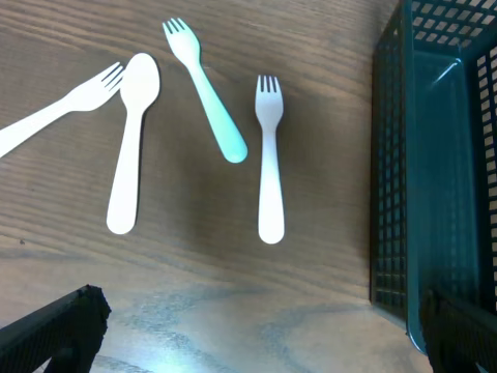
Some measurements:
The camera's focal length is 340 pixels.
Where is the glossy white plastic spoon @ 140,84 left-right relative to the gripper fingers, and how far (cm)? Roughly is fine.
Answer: 11 cm to the left
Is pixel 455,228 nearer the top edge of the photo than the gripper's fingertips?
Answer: Yes
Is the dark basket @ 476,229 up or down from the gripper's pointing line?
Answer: Down
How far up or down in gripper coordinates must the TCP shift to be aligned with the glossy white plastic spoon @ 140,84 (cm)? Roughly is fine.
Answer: 2 cm up
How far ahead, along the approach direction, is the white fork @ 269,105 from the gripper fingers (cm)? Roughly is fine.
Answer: 25 cm
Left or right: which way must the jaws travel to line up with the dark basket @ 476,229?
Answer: Right
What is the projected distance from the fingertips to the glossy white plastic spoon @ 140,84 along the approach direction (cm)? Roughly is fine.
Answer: 24 cm
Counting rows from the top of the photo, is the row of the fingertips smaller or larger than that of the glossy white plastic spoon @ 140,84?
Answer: Larger
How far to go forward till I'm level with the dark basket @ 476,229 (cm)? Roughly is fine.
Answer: 19 cm
